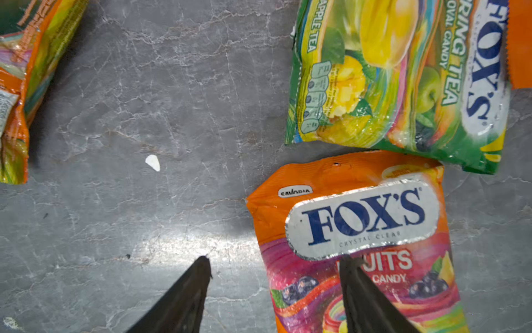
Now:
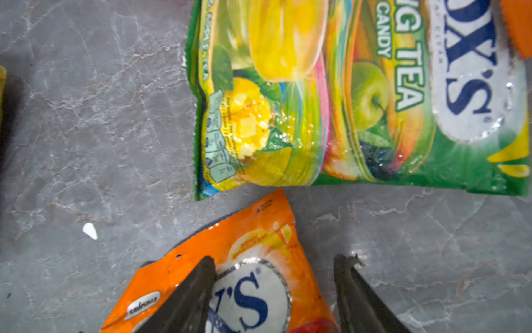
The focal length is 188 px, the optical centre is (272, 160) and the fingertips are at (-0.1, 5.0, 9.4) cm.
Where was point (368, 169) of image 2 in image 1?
[415, 141]
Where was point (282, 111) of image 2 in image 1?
[373, 88]
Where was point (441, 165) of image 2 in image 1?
[456, 146]
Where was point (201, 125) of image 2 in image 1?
[301, 85]
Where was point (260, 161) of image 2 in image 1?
[344, 122]
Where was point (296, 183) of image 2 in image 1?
[361, 143]
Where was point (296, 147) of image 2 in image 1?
[374, 116]
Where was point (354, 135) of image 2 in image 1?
[413, 115]
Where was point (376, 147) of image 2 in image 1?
[424, 126]
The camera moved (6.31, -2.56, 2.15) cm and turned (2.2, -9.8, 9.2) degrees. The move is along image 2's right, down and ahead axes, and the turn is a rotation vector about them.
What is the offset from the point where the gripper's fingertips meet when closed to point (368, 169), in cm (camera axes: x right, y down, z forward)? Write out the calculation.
In image 1: (415, 141)
Lens distortion: small
Corrected for the turn = (415, 141) rotated by (-2.2, 9.8, -9.2) degrees = (467, 117)
Disparity in x = 467 − 368 = 99 px
Pixels from centre = 467 − 272 = 195 px
Depth = (focal length × move right − pixels from centre × move ahead) / disparity = (188 × 6.31 − 195 × 2.15) / 99 = (1186.28 − 419.25) / 99 = 767.03 / 99 = 7.7 cm
Right of the camera = (x − centre x) × depth / focal length = (368 − 272) × 7.7 / 188 = 3.9 cm
Down from the camera = (y − centre y) × depth / focal length = (169 − 160) × 7.7 / 188 = 0.4 cm
From the fingertips = (right, down, depth) − fingertips = (3.9, 0.4, 7.7) − (-0.1, 5.0, 9.4) = (4.0, -4.6, -1.7) cm
Between the fingers? no
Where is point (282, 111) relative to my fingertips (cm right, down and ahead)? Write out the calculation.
In image 1: (373, 88)
Lens distortion: small
Corrected for the turn = (373, 88) rotated by (-2.2, 9.8, -9.2) degrees = (403, 69)
Disparity in x = 403 − 282 = 121 px
Pixels from centre = 403 − 272 = 131 px
Depth = (focal length × move right − pixels from centre × move ahead) / disparity = (188 × 6.31 − 131 × 2.15) / 121 = (1186.28 − 281.65) / 121 = 904.63 / 121 = 7.5 cm
Right of the camera ≈ 0.4 cm
Down from the camera ≈ -1.8 cm
From the fingertips = (right, down, depth) − fingertips = (0.4, -1.8, 7.5) − (-0.1, 5.0, 9.4) = (0.5, -6.8, -1.9) cm
Between the fingers? no
